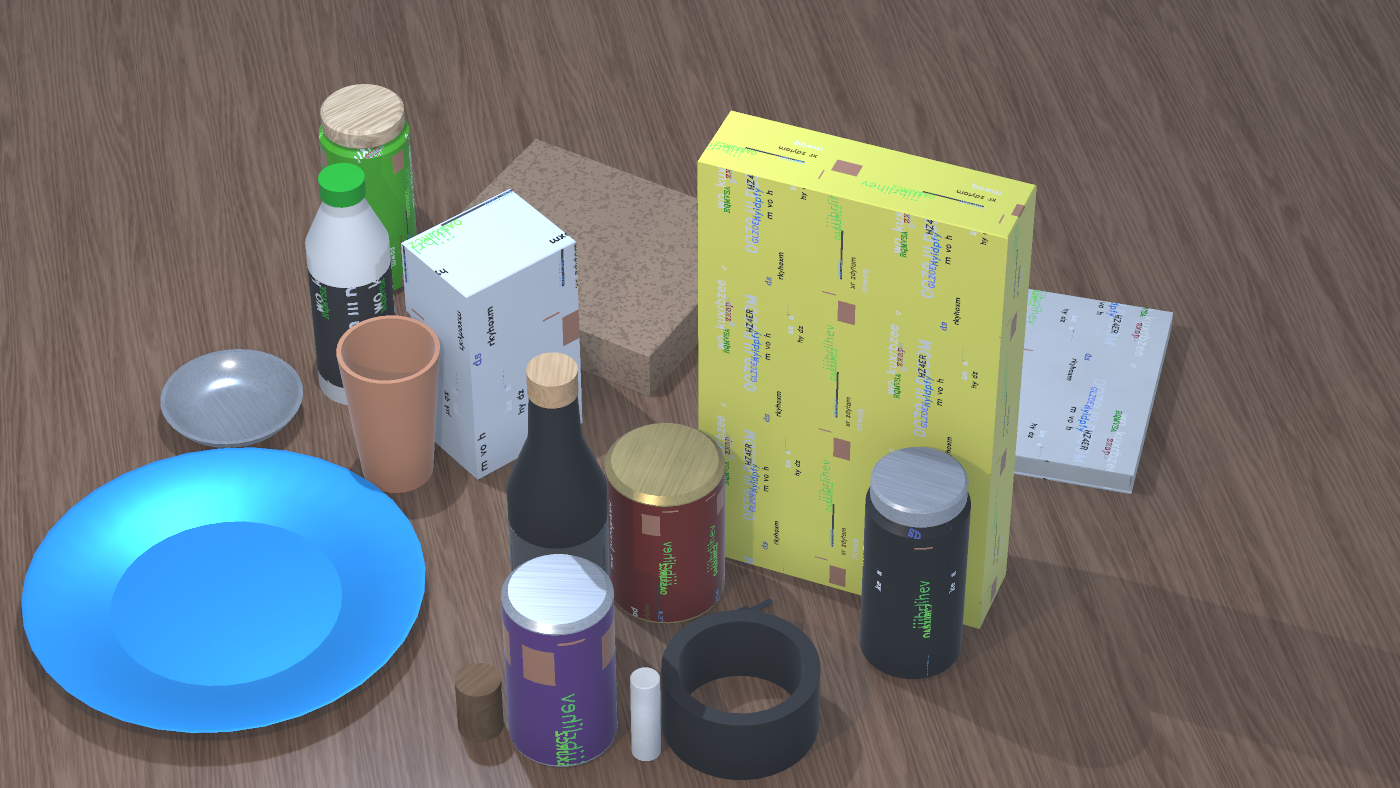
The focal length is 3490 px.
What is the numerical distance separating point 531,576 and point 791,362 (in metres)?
0.21

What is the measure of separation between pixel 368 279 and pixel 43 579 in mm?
285

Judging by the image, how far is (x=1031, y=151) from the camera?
2.55 m

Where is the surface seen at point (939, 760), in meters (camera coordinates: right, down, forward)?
(0.144, 0.221, 2.106)

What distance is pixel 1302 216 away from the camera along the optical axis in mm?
2491

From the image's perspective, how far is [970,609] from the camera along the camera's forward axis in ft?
7.15

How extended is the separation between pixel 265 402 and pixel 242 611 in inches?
7.71

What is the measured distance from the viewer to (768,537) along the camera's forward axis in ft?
7.24

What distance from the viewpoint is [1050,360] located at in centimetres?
235.1

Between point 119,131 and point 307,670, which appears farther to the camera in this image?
point 119,131

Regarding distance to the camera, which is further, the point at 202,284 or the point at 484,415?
the point at 202,284

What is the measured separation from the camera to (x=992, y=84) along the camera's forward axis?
2.61 meters

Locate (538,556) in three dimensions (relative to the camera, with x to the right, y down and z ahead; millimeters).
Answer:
(-96, 97, 2085)

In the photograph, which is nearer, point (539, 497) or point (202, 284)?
point (539, 497)

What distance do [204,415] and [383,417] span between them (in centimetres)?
16.6

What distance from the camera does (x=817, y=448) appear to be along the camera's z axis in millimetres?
2141

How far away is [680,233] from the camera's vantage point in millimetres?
2420
